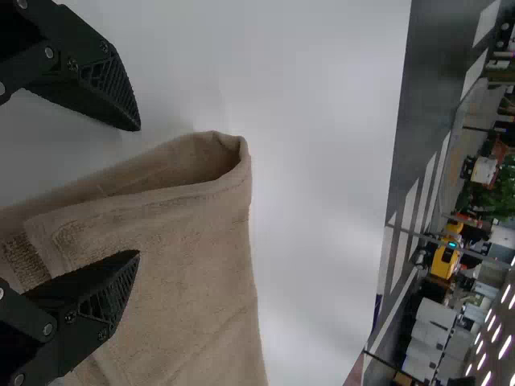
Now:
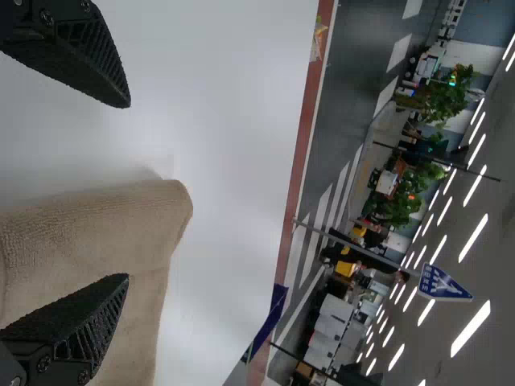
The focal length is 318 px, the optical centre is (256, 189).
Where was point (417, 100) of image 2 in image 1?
[513, 71]
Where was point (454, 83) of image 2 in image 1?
out of view
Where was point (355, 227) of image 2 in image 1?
[449, 224]
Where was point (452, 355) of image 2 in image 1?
out of view
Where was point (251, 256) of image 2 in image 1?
[353, 275]
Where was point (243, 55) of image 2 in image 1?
[340, 74]
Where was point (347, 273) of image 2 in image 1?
[444, 274]
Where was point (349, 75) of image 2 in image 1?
[428, 59]
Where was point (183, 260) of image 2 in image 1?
[291, 289]
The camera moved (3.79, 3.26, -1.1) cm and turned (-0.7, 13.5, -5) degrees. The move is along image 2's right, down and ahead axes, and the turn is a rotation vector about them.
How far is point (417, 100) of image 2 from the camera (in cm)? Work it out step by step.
Match in image 1: (513, 71)
Lens distortion: small
Without the rotation = (513, 71) rotated by (0.7, -13.5, 5) degrees = (416, 100)
Disparity in x = 416 − 417 = -1 px, too small to triangulate
Depth ≈ 767.9 cm
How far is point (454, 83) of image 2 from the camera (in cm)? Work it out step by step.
Match in image 1: out of view, so can't triangulate
Depth ≈ 782.9 cm
